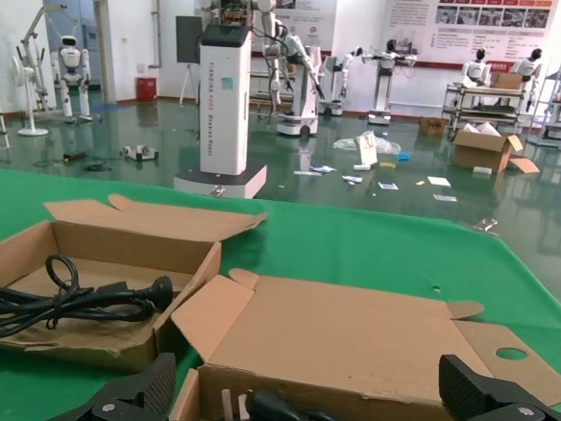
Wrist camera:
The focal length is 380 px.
depth at the plug at x=277, y=411: 25.3 cm
depth at the surface at x=207, y=135: 261.8 cm
depth at the tall lid panel at x=353, y=339: 35.3 cm
depth at the surface at x=372, y=319: 39.8 cm
depth at the surface at x=98, y=249: 51.9 cm
depth at the surface at x=358, y=98: 684.2 cm
nearer the camera, the surface at x=296, y=24 or the surface at x=430, y=233: the surface at x=430, y=233
